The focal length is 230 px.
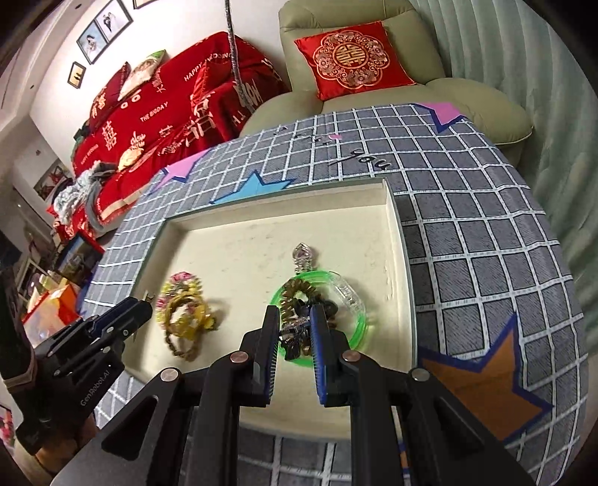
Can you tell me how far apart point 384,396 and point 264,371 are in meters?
0.042

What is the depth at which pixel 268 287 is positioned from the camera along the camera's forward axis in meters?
0.211

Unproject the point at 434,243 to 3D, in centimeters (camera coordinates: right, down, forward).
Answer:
(13.0, -1.1, 18.1)

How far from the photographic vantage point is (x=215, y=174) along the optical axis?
39.0 centimetres

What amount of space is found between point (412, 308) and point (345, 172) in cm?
20.0

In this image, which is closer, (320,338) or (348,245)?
(320,338)

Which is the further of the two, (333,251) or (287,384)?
(333,251)

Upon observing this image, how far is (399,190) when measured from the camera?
0.229 m

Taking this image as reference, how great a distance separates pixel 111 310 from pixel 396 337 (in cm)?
24.3

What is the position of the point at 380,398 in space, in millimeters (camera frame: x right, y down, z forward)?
(27, 43, 57)

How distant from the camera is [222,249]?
0.856 feet

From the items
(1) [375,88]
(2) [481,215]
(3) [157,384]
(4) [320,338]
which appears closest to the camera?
(3) [157,384]

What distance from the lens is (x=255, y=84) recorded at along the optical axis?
0.958 metres

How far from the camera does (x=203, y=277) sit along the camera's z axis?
0.246m

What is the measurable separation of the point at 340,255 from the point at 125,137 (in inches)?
83.78

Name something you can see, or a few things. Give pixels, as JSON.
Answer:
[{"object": "green bangle", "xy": [358, 329]}]

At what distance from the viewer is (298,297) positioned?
0.596ft

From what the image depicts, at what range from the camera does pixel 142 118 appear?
1265 mm
